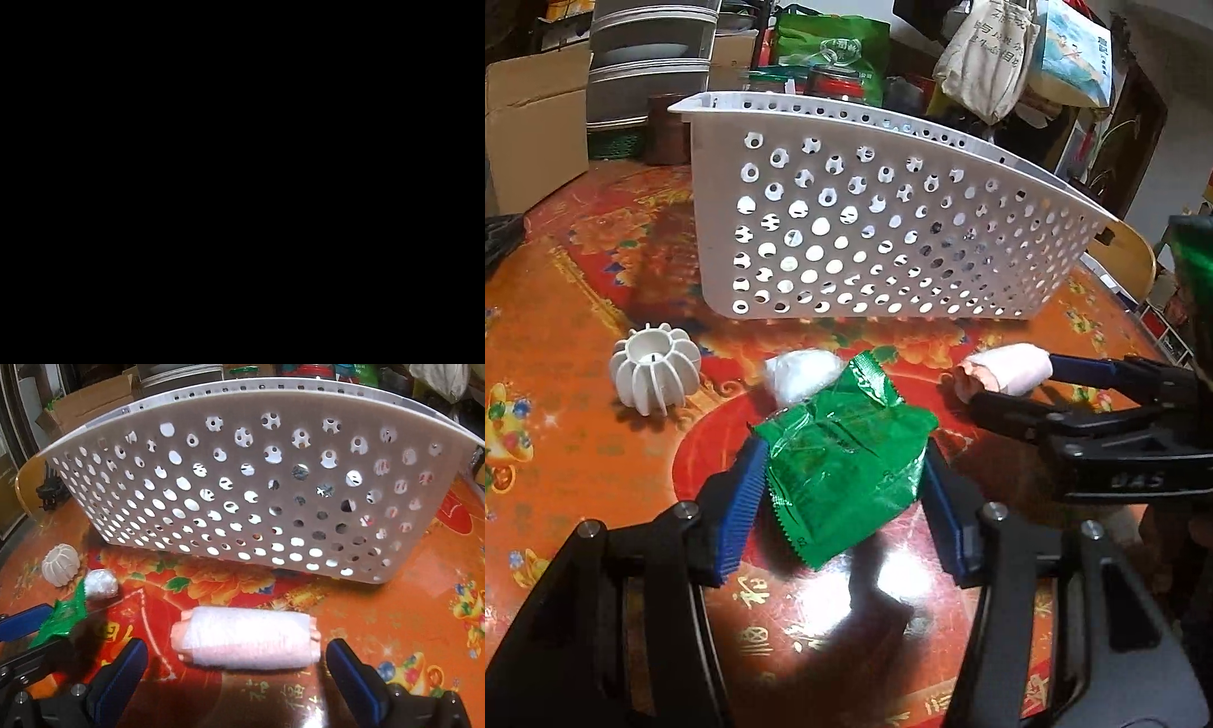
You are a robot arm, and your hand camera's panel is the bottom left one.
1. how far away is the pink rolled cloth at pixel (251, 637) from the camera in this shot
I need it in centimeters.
10.9 centimeters
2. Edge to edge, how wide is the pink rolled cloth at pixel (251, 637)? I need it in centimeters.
3.3 centimeters
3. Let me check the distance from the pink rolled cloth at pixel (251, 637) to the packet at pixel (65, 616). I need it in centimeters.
11.8 centimeters
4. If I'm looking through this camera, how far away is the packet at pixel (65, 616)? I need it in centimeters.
11.7 centimeters
